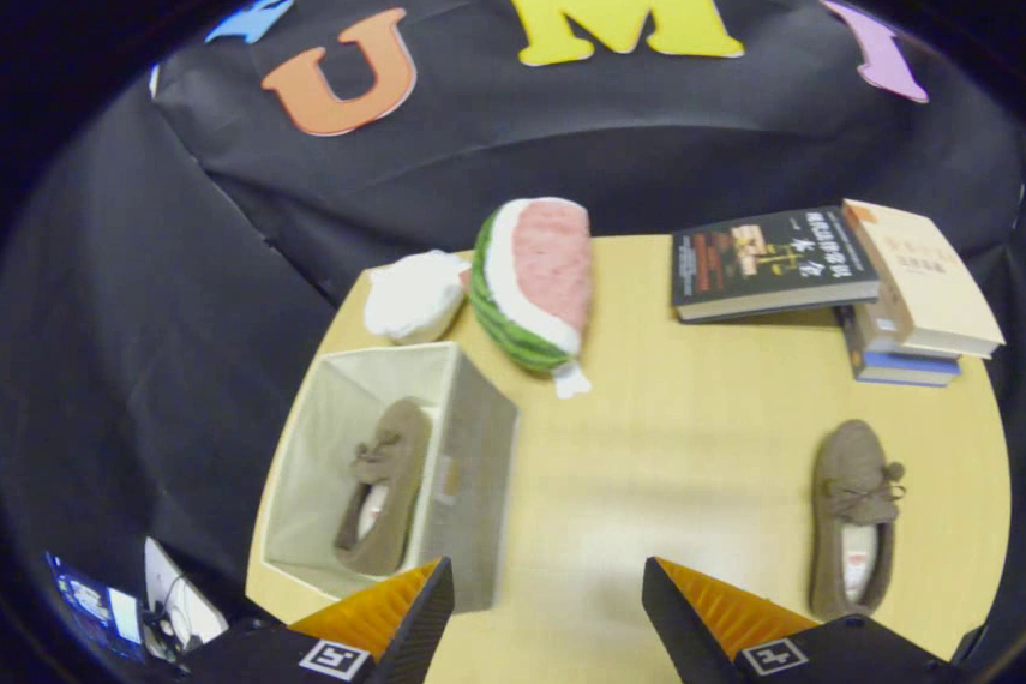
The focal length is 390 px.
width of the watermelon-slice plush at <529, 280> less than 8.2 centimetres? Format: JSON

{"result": false}

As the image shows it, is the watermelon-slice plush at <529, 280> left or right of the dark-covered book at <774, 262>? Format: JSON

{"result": "left"}

